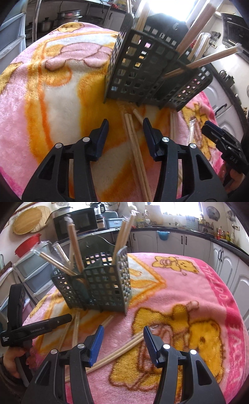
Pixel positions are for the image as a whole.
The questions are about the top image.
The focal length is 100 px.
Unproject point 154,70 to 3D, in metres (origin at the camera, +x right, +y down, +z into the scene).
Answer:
(0.037, -0.034, 0.109)

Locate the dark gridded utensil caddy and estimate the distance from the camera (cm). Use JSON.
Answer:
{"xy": [140, 70], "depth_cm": 10.8}

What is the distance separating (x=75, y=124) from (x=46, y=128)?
0.041m

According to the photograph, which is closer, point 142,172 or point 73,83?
point 142,172

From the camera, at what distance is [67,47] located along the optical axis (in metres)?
0.194

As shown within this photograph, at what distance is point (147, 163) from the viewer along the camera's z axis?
104mm

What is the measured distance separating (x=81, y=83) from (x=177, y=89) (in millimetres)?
159

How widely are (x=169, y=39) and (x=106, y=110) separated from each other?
0.541 ft

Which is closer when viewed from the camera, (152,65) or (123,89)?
(152,65)

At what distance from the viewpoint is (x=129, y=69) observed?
0.349 feet

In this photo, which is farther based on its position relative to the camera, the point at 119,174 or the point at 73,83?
the point at 73,83

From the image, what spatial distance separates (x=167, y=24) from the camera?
0.367 feet

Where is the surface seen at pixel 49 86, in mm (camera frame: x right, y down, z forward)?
(-119, -21, 118)

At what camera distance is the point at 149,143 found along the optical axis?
0.277ft

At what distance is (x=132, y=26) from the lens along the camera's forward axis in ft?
0.213

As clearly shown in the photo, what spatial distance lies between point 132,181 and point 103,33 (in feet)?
1.615

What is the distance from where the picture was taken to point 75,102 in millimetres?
123

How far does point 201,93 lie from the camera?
378 millimetres
